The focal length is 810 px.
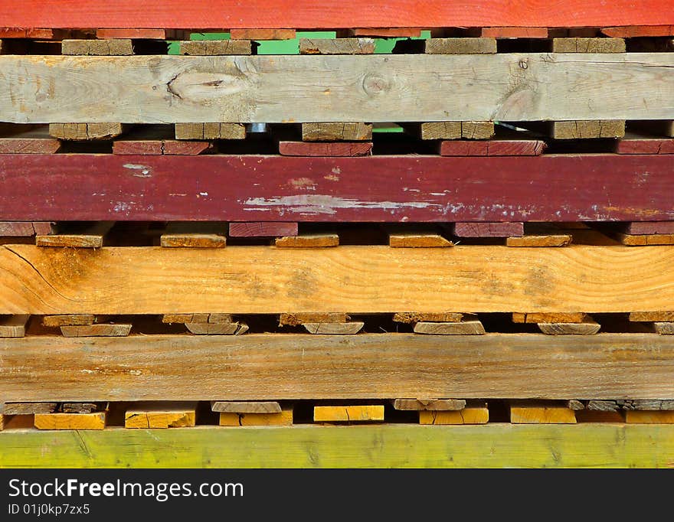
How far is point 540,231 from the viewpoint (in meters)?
3.69

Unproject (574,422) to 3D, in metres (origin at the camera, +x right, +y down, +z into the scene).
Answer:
(1.09, 0.74, 3.73)

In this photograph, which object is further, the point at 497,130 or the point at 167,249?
the point at 497,130

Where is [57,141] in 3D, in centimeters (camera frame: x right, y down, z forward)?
(-119, -51, 345)

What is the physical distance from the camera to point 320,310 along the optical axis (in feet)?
11.7

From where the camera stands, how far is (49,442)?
3676mm

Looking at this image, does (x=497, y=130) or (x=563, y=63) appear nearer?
(x=563, y=63)

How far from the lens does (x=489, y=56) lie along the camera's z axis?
3387 millimetres

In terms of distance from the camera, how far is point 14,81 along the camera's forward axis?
3.38m

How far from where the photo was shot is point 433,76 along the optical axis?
11.1 feet

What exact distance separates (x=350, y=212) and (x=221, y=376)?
939 millimetres

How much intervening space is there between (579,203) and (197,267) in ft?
5.48

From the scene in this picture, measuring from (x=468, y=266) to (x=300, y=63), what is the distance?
1.13 meters

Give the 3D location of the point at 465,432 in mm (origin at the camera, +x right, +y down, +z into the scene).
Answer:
(586, 781, 3707)

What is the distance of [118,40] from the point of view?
3.36 meters

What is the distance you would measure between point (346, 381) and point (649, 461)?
1.44 meters

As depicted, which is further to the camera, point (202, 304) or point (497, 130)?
point (497, 130)

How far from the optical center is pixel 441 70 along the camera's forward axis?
11.1 ft

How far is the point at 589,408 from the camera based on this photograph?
145 inches

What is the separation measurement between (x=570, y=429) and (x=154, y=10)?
259 cm

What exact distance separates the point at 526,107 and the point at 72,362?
2.26 meters
